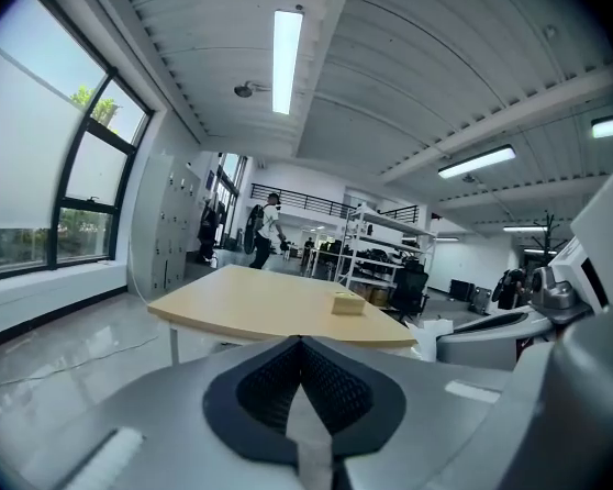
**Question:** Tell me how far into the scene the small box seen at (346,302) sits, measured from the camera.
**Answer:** 0.69 metres

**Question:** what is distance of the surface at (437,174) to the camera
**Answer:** 2.67 metres

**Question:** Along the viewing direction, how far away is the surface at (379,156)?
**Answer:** 2.77 metres

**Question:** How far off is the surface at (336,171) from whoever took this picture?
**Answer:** 3.27 metres

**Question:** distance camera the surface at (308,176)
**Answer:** 5.10 metres

